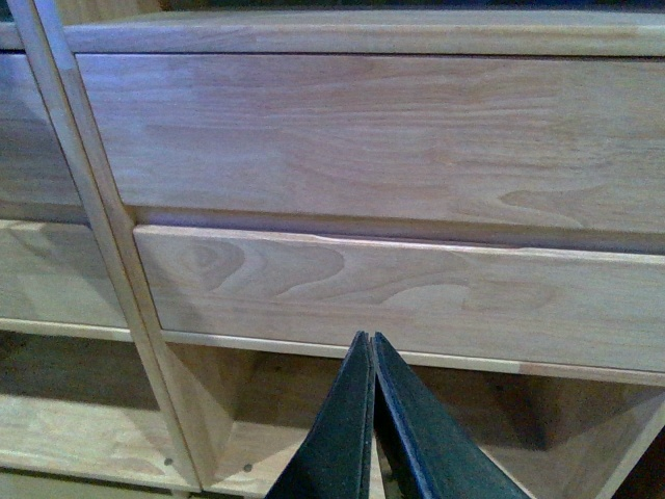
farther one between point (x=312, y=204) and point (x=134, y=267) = Point (x=134, y=267)
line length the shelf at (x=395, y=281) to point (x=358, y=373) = 317 mm
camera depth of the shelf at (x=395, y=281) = 393 mm
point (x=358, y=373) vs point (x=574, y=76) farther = Point (x=574, y=76)
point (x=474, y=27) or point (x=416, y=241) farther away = Point (x=416, y=241)
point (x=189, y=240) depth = 398 mm
